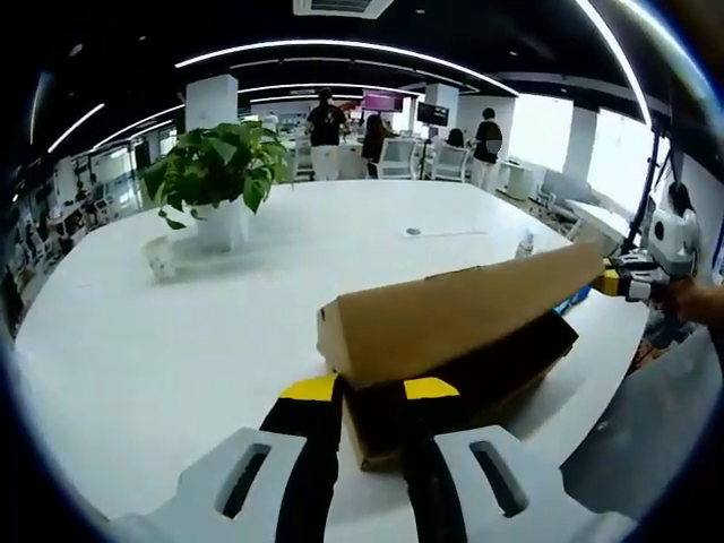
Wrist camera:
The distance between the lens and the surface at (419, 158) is 3.8 metres.
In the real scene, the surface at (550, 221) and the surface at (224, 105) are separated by 6.7 metres, point to point.
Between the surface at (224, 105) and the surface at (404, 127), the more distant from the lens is the surface at (404, 127).
